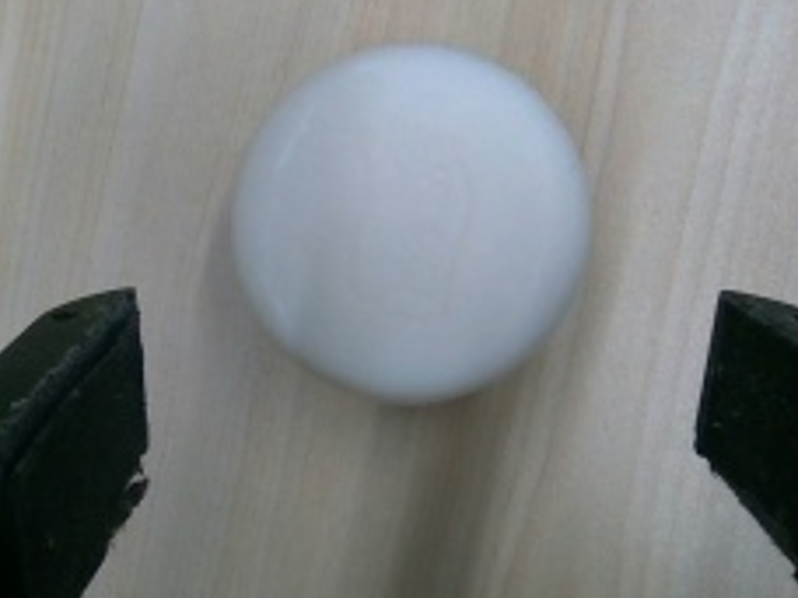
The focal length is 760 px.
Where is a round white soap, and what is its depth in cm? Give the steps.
Position in the image: (411, 201)
Opposite edges: (335, 375), (491, 63)
Apparent size = √((491 - 335)² + (375 - 63)²) = 349 px
Actual size ≈ 6.1 cm
Distance from the camera = focal length · actual size / apparent size = 760 · 6.1 / 349 = 13.3 cm
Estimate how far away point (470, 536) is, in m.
0.165
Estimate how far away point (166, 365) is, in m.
0.173
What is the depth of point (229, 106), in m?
0.171
